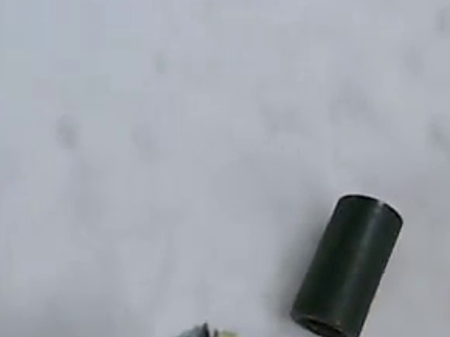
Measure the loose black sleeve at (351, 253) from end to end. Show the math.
True span ≈ 3.5 cm
Endpoints: (319, 336), (374, 197)
Apparent span = sqrt((374 - 319)^2 + (336 - 197)^2) = 149 px
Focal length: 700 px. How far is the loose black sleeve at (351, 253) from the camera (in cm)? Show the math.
Depth = focal length * true span / apparent span = 700 * 3.5 / 149 = 16.4 cm
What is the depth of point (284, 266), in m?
0.176
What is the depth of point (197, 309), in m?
0.173
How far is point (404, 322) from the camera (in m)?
0.170
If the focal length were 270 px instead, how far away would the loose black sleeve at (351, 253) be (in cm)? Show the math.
Depth = focal length * true span / apparent span = 270 * 3.5 / 149 = 6.3 cm
